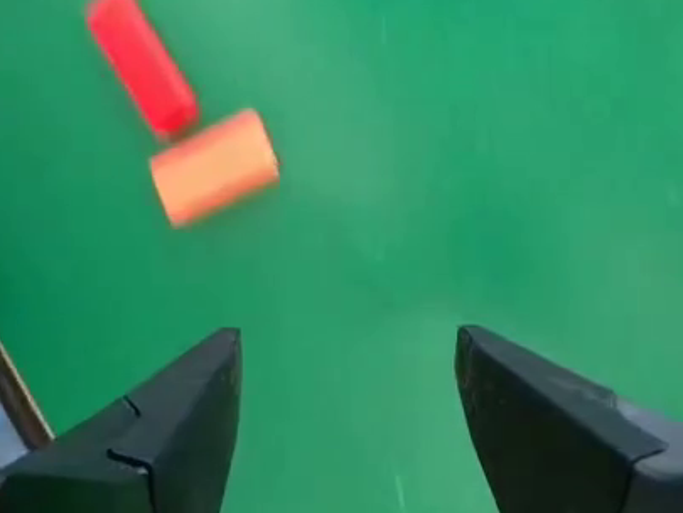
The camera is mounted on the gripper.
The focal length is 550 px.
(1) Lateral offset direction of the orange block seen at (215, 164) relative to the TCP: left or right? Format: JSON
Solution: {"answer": "left"}
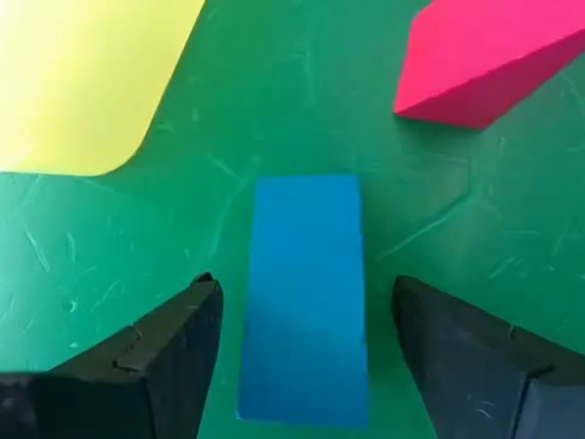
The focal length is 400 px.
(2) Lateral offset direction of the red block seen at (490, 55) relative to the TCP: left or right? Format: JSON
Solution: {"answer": "right"}
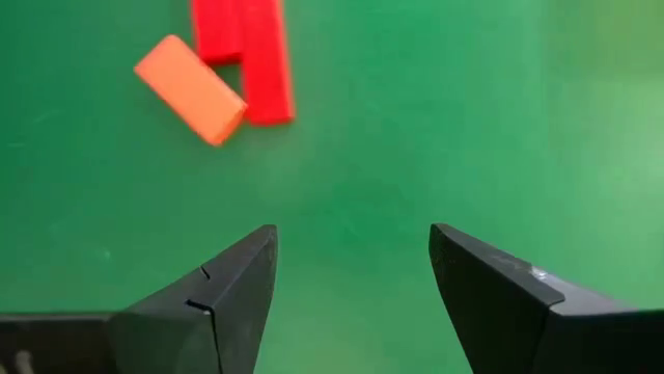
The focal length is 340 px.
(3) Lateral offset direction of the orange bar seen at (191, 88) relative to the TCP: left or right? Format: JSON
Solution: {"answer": "left"}
